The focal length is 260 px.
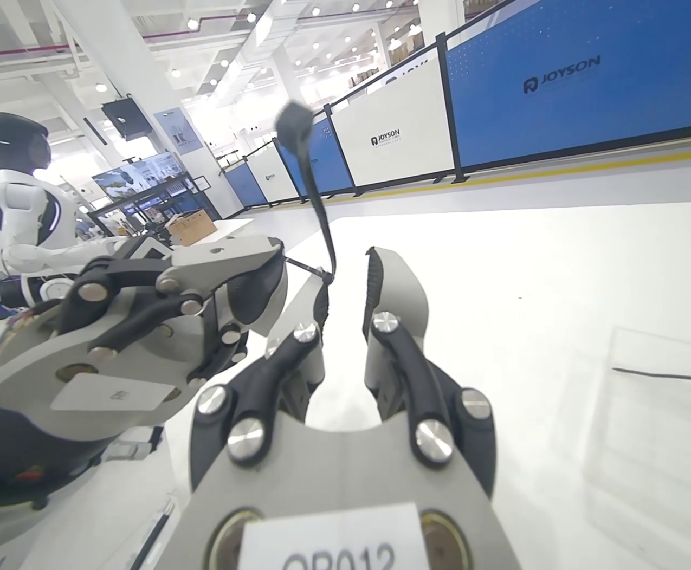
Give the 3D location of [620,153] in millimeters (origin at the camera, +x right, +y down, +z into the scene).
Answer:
(1792, -858, 1511)

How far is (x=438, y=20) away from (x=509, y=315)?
18.089 ft

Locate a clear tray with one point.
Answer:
(638,433)

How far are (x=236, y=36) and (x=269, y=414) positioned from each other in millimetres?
6718

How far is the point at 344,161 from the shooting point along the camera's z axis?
3.017 metres

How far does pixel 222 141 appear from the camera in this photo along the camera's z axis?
473.8 centimetres

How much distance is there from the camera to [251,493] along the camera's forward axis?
0.173 ft

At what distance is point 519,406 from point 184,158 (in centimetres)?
501.0

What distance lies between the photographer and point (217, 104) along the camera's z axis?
4938 millimetres

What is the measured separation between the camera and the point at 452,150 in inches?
85.20

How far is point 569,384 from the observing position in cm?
19.2

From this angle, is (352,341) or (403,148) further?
(403,148)

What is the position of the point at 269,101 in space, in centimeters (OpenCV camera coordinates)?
(-164.3, -404.0, 514.3)

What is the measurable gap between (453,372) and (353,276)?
0.246m

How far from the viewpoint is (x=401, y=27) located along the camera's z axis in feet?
15.960

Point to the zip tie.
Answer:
(315, 195)

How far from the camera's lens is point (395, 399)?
7.7 centimetres

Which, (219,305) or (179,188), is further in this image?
(179,188)

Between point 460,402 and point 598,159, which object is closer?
point 460,402
